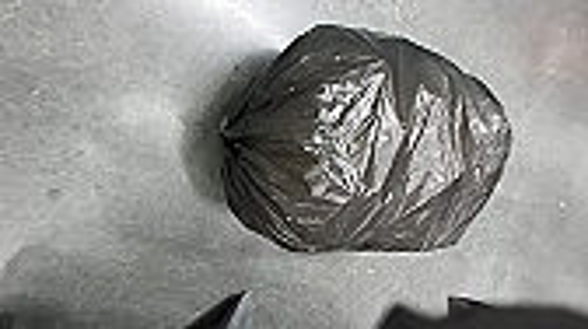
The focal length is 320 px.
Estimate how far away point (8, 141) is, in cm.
33.5
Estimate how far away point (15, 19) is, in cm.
32.3
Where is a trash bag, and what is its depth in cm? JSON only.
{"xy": [369, 145], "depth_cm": 30.7}
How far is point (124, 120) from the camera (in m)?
0.389
